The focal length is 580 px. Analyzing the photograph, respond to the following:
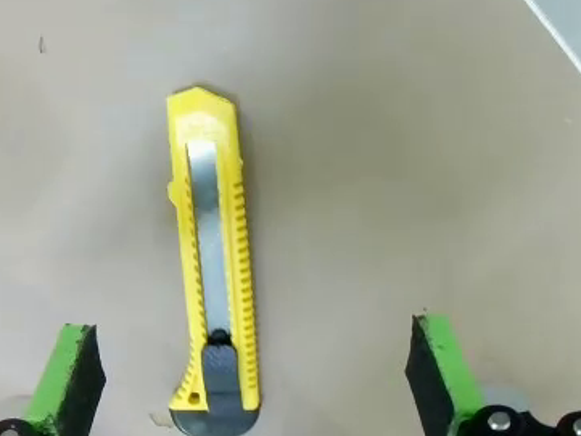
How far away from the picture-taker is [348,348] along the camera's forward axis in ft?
0.762

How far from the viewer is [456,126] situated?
0.201m

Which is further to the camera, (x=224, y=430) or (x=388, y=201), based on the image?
(x=224, y=430)

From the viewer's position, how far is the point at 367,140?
201mm

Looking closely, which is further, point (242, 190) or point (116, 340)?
point (116, 340)

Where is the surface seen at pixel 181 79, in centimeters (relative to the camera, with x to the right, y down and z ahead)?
(-3.7, -4.7, 19.1)

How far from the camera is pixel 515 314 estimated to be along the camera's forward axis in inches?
9.01

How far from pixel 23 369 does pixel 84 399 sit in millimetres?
141

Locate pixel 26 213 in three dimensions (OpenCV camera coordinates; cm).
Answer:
(-10.1, -0.1, 20.8)

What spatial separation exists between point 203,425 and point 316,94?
145 mm

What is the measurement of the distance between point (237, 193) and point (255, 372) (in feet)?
0.249

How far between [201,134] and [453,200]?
9.5 centimetres

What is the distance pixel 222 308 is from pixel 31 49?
119mm

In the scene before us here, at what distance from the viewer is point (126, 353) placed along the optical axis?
23.2 centimetres

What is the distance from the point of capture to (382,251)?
0.216m

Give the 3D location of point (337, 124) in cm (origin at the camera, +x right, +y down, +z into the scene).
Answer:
(1.6, -3.2, 19.9)

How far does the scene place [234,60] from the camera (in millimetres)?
190

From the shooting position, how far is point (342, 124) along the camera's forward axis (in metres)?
0.199

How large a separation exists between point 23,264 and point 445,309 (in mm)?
170

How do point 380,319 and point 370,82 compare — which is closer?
point 370,82

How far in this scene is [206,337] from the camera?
22.2 centimetres
